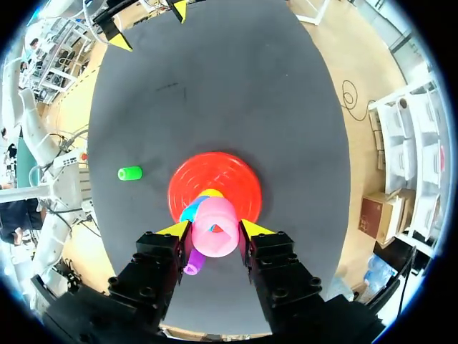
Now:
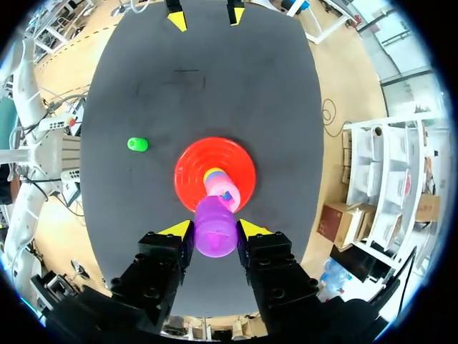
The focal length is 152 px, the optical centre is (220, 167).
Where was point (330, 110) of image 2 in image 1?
[351, 91]
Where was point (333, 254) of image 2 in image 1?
[376, 250]
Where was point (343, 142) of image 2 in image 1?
[371, 124]
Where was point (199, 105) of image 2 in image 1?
[183, 120]
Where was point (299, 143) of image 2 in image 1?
[313, 138]
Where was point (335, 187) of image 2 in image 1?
[372, 176]
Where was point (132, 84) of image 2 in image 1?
[120, 113]
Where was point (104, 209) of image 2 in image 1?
[117, 235]
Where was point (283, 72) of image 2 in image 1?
[273, 56]
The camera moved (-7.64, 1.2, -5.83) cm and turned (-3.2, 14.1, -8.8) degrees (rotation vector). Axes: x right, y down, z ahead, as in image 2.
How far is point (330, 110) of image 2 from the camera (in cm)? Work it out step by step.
Same point in image 1: (351, 91)
Lens distortion: too large to triangulate
Estimated depth ≈ 111.9 cm
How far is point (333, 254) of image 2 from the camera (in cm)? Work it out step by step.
Same point in image 1: (376, 250)
Lens distortion: too large to triangulate
Estimated depth ≈ 125.6 cm
